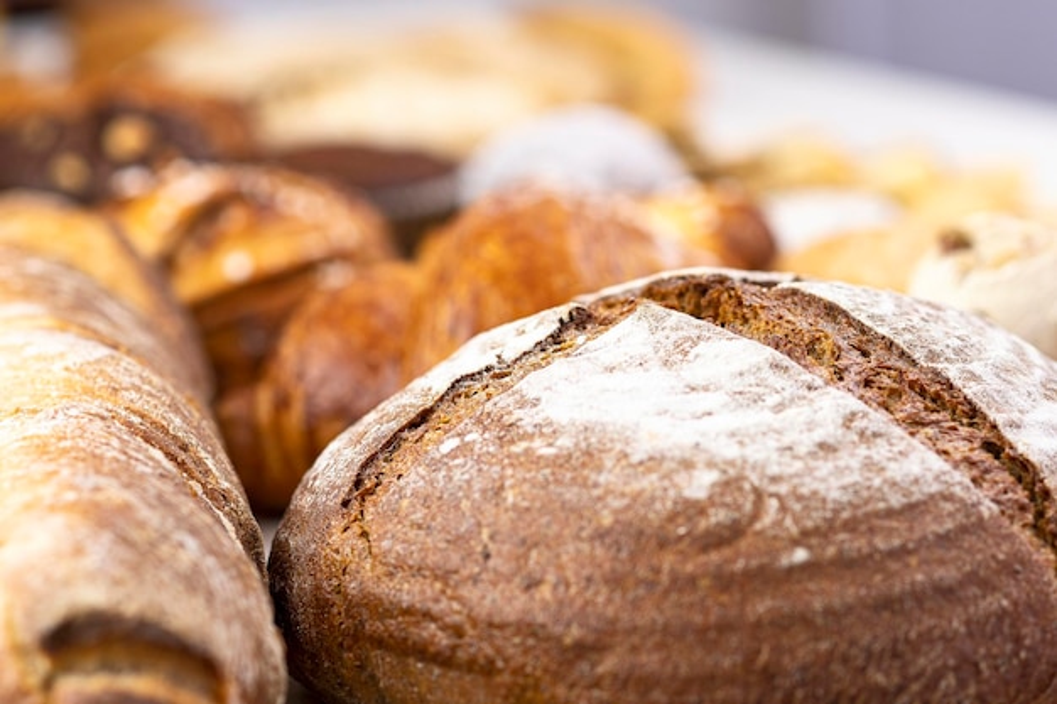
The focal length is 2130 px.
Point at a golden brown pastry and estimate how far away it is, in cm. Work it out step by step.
Position in the image: (461, 304)
Edges: (223, 421), (735, 193)
Span in the image = √((735 − 223)² + (421 − 193)²) = 560 px
Physical span ≈ 15.0 cm
Depth = focal length × physical span / span in the image = 2130 × 15.0 / 560 = 57.1 cm
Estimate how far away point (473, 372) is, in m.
0.446
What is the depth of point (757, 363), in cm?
42.1
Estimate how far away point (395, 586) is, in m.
0.410
